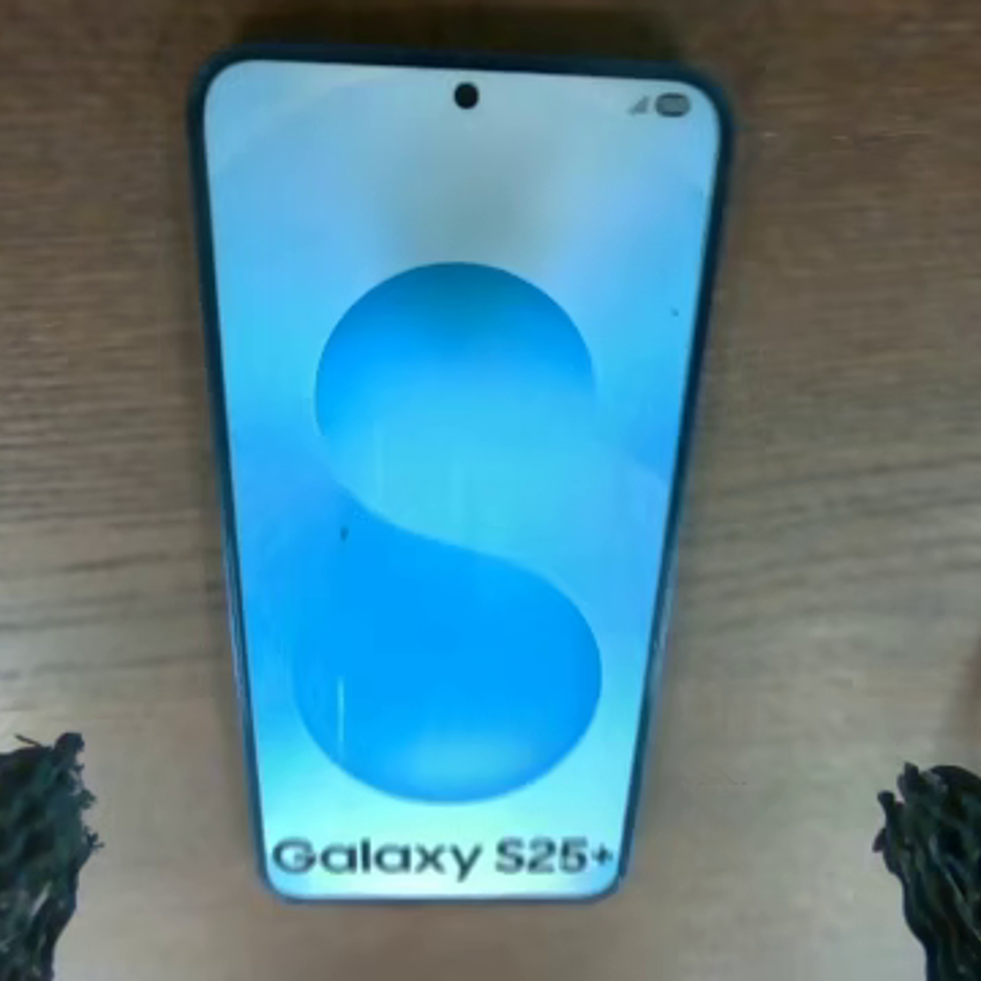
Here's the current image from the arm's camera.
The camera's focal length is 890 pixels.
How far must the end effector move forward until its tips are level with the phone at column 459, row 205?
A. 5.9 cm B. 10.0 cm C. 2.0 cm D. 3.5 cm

A

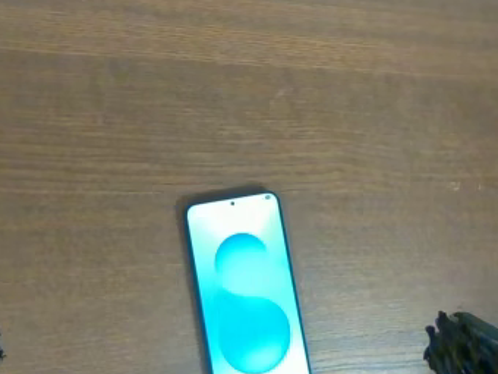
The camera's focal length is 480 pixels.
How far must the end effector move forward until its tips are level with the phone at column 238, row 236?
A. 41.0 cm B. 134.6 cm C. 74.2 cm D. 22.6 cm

D

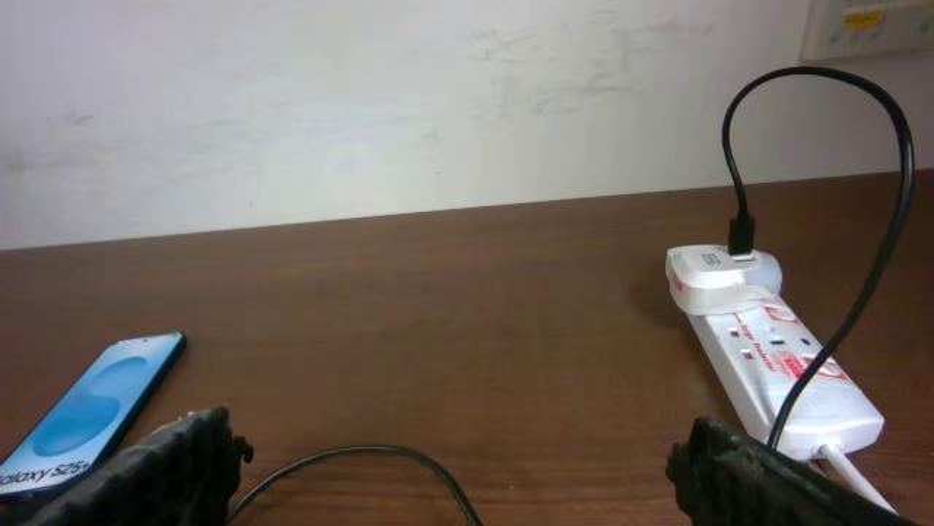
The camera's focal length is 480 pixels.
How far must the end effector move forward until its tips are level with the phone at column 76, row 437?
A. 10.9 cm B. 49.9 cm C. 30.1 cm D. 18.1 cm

D

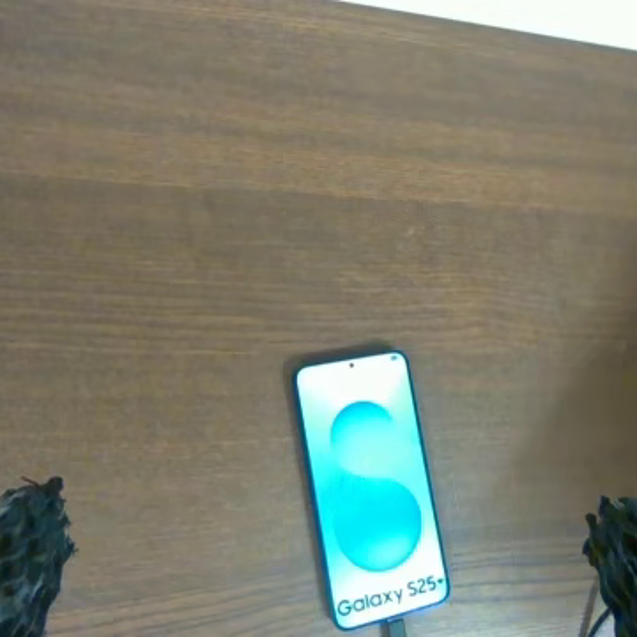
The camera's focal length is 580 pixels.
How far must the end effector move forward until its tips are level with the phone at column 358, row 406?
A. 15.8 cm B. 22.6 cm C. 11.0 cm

B

